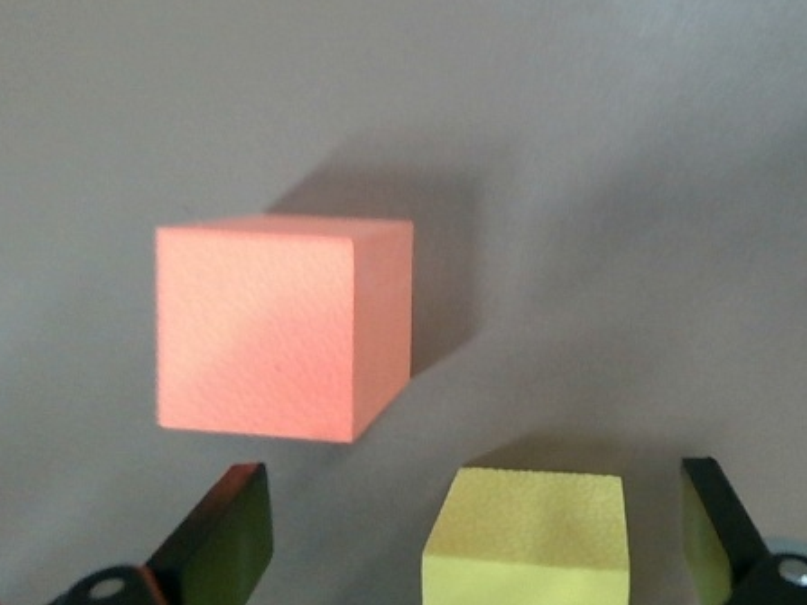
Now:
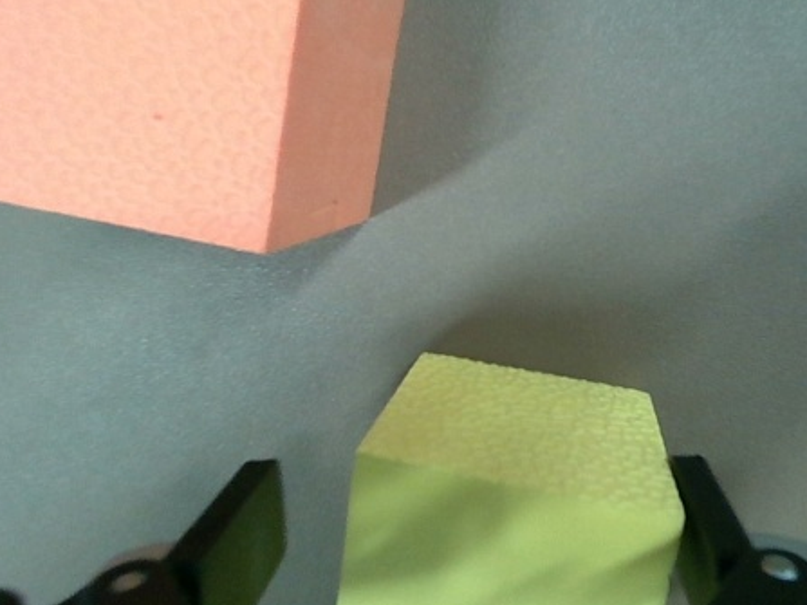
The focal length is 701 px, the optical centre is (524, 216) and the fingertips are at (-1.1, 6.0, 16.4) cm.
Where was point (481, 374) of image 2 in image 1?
[500, 480]
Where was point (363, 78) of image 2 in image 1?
[393, 300]
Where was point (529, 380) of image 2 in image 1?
[535, 479]
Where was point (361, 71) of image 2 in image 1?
[392, 297]
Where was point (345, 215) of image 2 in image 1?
[394, 387]
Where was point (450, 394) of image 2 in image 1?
[480, 501]
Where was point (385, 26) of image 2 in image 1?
[402, 258]
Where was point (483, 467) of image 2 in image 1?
[502, 553]
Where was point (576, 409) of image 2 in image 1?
[566, 499]
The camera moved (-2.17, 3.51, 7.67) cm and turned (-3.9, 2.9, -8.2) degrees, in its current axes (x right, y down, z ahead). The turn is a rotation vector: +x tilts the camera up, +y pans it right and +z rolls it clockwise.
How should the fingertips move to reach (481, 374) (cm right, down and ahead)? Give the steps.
Match in image 1: (500, 480)
Lens distortion: small
Corrected for the turn = (500, 480) rotated by (3.9, -2.9, 8.2) degrees = (432, 419)
Shift in x = 432 − 481 = -49 px
Pixels from centre = 432 − 524 = -92 px
Depth = (focal length × move right − pixels from centre × move ahead) ÷ shift = (701 × (-2.17) − (-92) × 7.67) ÷ (-49) = (-1521.17 − (-705.64)) ÷ (-49) = -815.53 ÷ (-49) = 16.6 cm
Right of the camera = (x − centre x) × depth ÷ focal length = (481 − 524) × 16.6 ÷ 701 = -1.0 cm
Down from the camera = (y − centre y) × depth ÷ focal length = (374 − 216) × 16.6 ÷ 701 = 3.7 cm
Offset = (right, down, depth) − fingertips = (-1.0, 3.7, 16.6) − (-1.1, 6.0, 16.4) = (0.1, -2.3, 0.2) cm
Is that point where the fingertips would close? no
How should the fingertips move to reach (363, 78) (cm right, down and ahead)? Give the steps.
Match in image 1: (393, 300)
Lens distortion: small
Corrected for the turn = (393, 300) rotated by (3.9, -2.9, 8.2) degrees = (349, 231)
Shift in y = 231 − 78 = 153 px
Pixels from centre = 231 − 216 = 15 px
Depth = (focal length × move down − pixels from centre × move ahead) ÷ shift = (701 × 3.51 − 15 × 7.67) ÷ 153 = (2460.51 − 115.05) ÷ 153 = 2345.46 ÷ 153 = 15.3 cm
Right of the camera = (x − centre x) × depth ÷ focal length = (363 − 524) × 15.3 ÷ 701 = -3.5 cm
Down from the camera = (y − centre y) × depth ÷ focal length = (78 − 216) × 15.3 ÷ 701 = -3.0 cm
Offset = (right, down, depth) − fingertips = (-3.5, -3.0, 15.3) − (-1.1, 6.0, 16.4) = (-2.4, -9.0, -1.1) cm
Is that point where the fingertips would close? no
